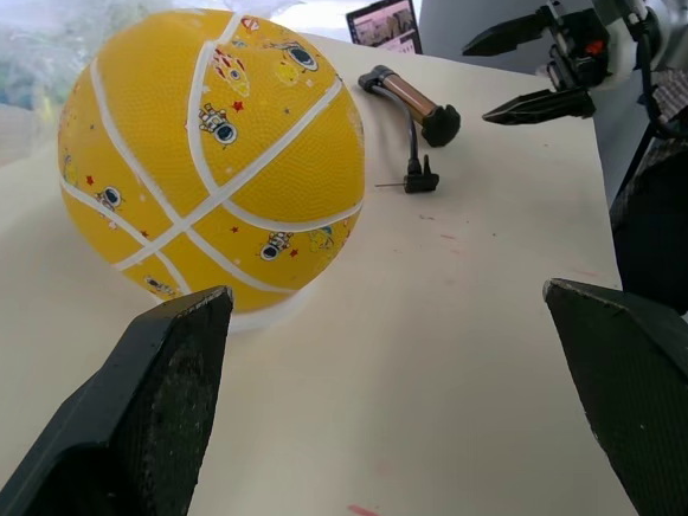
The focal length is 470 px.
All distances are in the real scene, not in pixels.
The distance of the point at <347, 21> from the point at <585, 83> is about 0.634 m.
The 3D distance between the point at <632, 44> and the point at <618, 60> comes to 0.014 m.
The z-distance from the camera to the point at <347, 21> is 0.877 m.
